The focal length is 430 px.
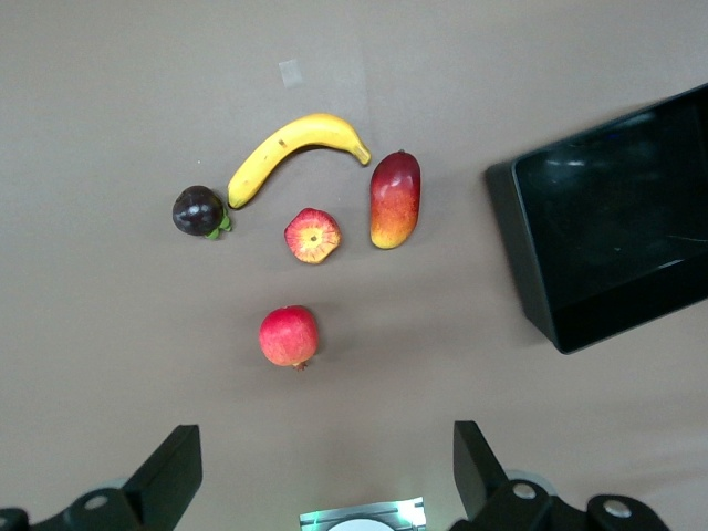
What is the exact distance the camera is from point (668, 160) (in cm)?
57.4

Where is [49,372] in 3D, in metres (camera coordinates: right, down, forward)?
(-0.441, 0.146, 0.608)

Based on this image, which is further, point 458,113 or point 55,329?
point 55,329

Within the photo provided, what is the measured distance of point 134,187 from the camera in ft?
1.835

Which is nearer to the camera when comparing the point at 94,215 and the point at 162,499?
the point at 162,499

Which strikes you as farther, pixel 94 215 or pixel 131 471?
pixel 131 471

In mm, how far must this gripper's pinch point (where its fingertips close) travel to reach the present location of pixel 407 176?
400

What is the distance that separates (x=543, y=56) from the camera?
1.783ft

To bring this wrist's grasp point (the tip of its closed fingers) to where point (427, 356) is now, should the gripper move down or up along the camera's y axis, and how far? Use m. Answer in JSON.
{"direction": "down", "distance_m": 0.063}

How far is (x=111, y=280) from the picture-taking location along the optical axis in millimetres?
583

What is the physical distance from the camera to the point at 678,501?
690 millimetres

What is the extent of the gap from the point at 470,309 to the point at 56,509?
2.290 feet

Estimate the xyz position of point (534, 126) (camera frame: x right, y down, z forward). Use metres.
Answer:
(0.233, -0.189, 0.560)

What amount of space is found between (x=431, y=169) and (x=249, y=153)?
9.46 inches

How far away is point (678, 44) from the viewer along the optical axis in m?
0.546

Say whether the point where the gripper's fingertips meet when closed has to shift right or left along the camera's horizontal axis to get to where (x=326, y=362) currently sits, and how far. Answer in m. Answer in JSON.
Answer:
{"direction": "left", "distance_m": 0.034}

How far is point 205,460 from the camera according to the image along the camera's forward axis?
2.122 ft

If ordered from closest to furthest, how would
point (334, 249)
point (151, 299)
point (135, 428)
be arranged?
point (334, 249), point (151, 299), point (135, 428)

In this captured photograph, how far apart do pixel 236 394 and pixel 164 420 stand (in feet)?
0.381

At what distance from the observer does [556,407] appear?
2.124 feet

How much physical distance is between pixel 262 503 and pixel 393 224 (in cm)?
48.4

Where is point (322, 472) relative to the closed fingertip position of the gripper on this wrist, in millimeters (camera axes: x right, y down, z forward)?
(-44, 250, 493)

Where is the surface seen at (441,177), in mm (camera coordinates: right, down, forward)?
(112, -124, 571)

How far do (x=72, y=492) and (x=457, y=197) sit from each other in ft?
2.369

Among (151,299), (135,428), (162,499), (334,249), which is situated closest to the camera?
(162,499)

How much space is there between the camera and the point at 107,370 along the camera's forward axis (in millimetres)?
610

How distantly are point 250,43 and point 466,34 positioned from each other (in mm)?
270
